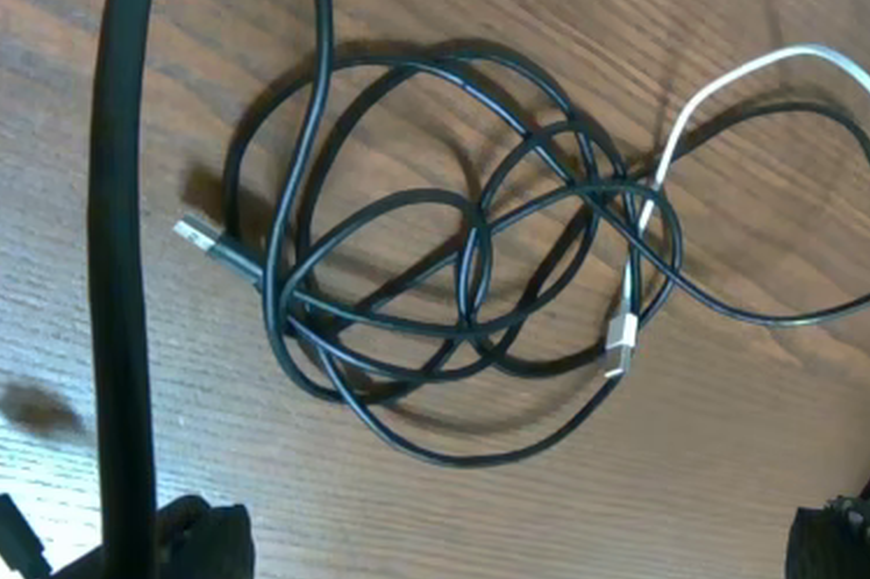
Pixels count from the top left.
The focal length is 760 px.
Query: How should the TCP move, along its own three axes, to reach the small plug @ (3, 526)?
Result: 16.4 centimetres to the left / 10.3 centimetres down / 10.6 centimetres forward
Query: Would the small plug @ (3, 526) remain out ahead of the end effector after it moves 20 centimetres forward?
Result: no
